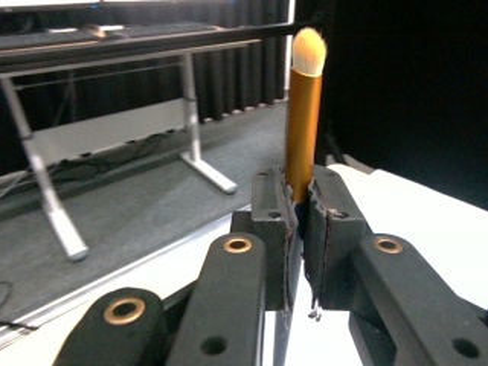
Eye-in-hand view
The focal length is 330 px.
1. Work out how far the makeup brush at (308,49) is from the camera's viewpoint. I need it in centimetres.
8
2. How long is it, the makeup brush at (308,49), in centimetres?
5
